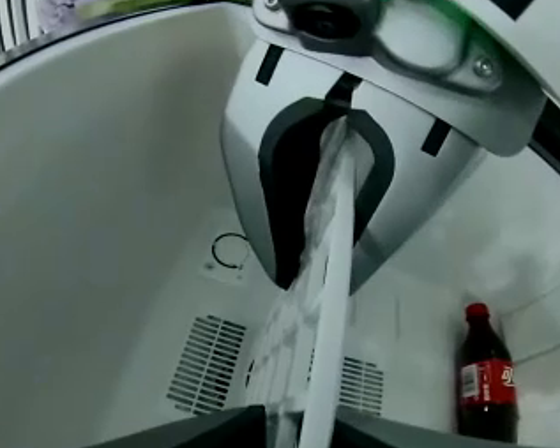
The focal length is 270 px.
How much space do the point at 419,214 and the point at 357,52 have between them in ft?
0.199

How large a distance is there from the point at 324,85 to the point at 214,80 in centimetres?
14.9

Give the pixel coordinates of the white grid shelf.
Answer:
(315, 346)

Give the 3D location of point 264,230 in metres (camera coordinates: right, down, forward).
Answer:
(-0.007, 0.003, 0.123)

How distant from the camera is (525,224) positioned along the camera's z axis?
229 mm

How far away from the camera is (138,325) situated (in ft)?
0.657

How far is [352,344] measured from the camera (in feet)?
0.803

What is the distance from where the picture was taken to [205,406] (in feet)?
0.585

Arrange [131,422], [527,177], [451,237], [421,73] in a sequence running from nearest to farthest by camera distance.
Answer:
[421,73] → [131,422] → [527,177] → [451,237]

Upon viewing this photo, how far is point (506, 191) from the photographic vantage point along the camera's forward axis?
21.8 cm

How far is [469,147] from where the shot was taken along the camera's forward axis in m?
0.079

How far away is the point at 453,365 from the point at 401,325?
0.084m

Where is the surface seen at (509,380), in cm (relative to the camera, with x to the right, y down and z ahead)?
(24.1, 15.0, 19.1)

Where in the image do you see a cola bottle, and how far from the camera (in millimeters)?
(486, 376), 201 millimeters

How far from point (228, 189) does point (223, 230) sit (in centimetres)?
4.7

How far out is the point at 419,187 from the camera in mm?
92

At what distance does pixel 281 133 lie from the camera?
0.338ft

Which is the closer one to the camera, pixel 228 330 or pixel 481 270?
pixel 228 330

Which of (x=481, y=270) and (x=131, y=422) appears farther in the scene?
(x=481, y=270)
